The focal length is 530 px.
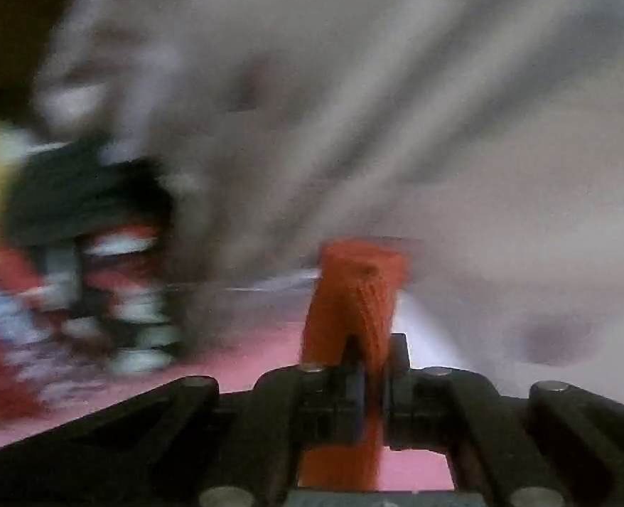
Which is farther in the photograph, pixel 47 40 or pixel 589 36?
pixel 47 40

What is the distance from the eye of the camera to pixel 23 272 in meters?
0.534

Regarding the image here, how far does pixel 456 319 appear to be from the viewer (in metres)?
0.481

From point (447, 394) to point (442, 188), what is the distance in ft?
1.138

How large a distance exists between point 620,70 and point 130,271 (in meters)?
0.551

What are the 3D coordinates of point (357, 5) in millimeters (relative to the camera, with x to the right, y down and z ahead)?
(37, -224, 443)

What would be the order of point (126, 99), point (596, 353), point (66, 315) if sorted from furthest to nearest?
point (126, 99) → point (66, 315) → point (596, 353)

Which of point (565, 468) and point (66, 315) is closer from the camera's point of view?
point (565, 468)

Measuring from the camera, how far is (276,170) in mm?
482

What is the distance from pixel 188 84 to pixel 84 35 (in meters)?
0.155

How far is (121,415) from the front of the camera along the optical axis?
85 mm

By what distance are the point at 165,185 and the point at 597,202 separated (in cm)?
48.1

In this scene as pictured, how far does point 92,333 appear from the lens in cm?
57.9

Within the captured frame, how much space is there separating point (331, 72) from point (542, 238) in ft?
0.766

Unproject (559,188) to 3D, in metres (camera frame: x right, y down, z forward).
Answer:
(0.196, -0.051, 0.389)

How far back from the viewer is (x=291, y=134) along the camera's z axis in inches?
18.80

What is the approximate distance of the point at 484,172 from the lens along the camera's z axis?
0.407m

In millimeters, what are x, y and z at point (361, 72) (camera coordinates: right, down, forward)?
(39, -150, 423)

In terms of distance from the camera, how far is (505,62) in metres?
0.362

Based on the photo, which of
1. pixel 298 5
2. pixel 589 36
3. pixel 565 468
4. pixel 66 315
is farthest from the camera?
pixel 66 315

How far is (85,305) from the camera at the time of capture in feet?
1.894

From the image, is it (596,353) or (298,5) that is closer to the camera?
(596,353)
